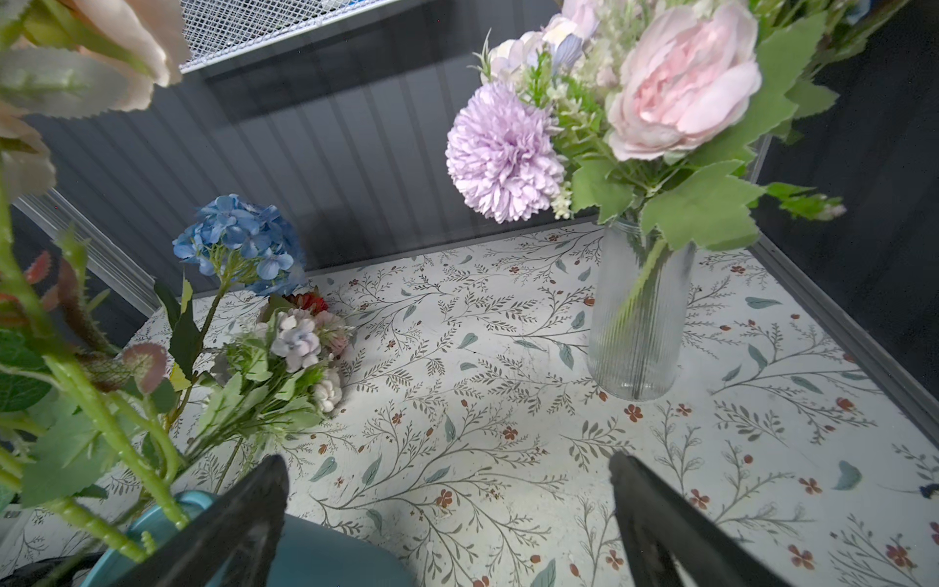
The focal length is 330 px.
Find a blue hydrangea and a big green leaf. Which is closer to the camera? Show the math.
Blue hydrangea: pixel (242, 227), depth: about 40.4 cm
Big green leaf: pixel (598, 192), depth: about 16.7 cm
Depths: 16.7 < 40.4
Closer to the camera: big green leaf
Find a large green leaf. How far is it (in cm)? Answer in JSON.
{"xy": [702, 213], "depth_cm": 15.0}
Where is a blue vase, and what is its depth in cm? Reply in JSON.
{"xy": [321, 557], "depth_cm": 19.5}
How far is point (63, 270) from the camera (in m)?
0.123
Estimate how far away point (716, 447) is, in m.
0.299
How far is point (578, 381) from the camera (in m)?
0.377
